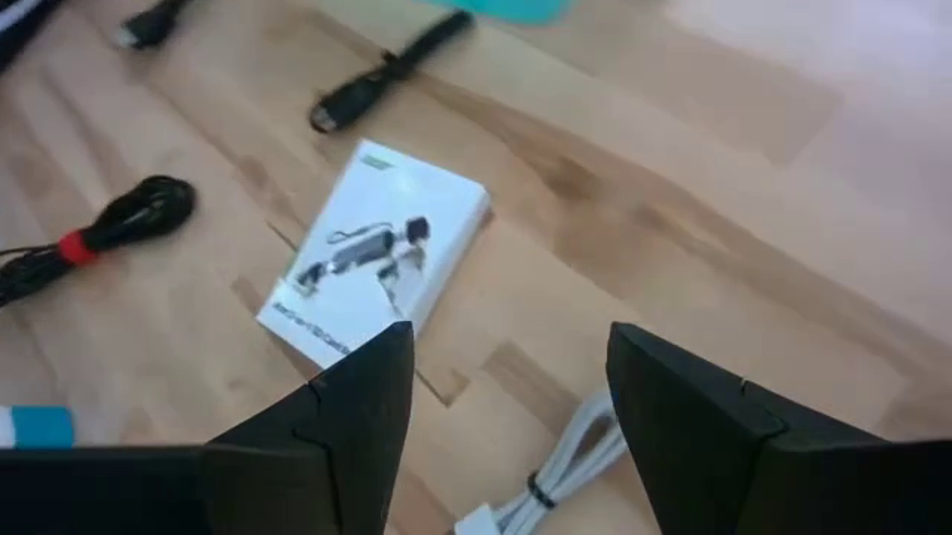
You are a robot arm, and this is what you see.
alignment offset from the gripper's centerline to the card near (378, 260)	left: 61 millimetres; down: 29 millimetres
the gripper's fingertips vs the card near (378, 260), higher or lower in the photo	lower
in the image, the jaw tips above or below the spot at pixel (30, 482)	above
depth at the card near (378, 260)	249 millimetres
